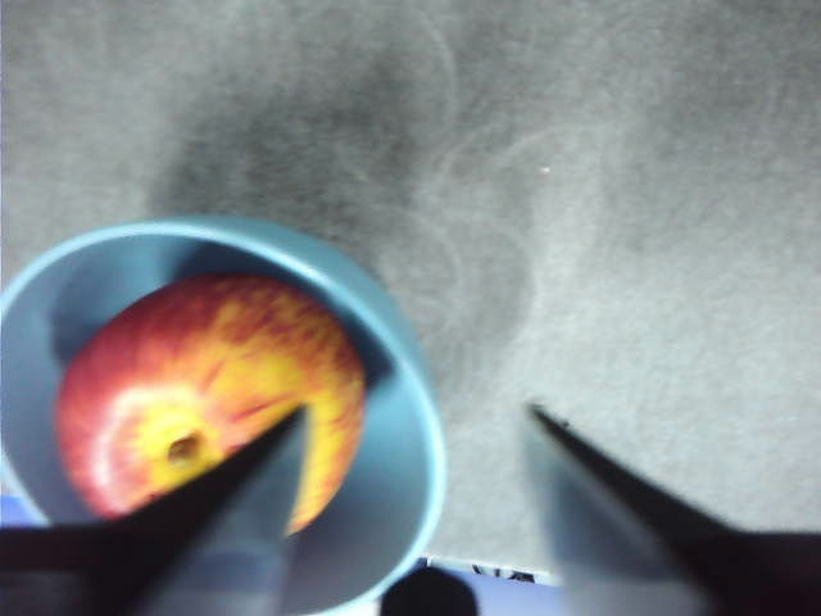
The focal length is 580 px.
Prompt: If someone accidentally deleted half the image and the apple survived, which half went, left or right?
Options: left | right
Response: right

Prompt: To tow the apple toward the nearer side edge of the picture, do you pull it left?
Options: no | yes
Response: yes

